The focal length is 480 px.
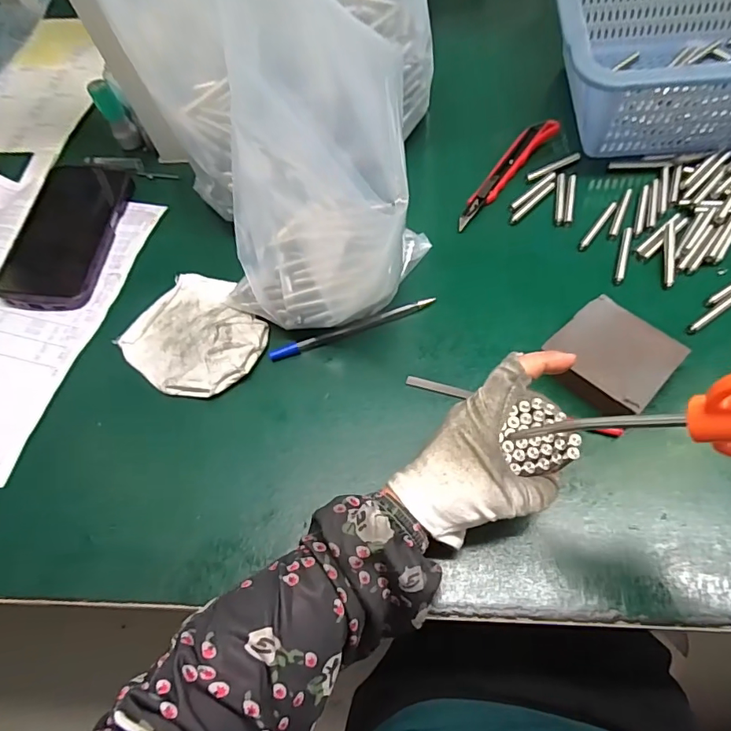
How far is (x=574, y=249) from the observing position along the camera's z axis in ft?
1.384

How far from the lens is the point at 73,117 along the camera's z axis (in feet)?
2.063

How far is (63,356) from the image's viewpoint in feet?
1.434

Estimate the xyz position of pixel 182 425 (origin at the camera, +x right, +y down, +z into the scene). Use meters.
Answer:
(-0.142, 0.050, 0.389)

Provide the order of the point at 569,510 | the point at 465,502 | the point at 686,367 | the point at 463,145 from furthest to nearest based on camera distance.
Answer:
the point at 463,145 > the point at 686,367 > the point at 569,510 > the point at 465,502

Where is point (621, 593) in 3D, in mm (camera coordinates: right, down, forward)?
(160, 142, 272)

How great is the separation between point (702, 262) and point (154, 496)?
0.475 meters

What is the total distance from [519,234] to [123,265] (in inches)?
14.53

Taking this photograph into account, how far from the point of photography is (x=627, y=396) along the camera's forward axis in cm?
31.7

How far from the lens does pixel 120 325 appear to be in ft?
1.444

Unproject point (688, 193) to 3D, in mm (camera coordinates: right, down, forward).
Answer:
(288, -150, 430)

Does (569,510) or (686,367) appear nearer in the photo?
(569,510)

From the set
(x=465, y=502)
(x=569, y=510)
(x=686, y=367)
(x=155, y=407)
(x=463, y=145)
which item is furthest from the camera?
(x=463, y=145)

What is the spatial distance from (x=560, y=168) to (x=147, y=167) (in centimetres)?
42.0

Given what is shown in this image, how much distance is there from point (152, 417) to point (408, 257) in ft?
0.818

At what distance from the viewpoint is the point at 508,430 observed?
28.2cm

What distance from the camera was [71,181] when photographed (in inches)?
21.04

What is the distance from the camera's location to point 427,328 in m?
0.402

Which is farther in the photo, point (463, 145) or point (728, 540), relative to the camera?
point (463, 145)

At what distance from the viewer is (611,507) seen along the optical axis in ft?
0.990

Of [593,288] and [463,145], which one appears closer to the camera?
[593,288]

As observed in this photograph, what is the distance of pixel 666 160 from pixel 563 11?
0.155m

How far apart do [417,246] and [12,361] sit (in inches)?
14.11
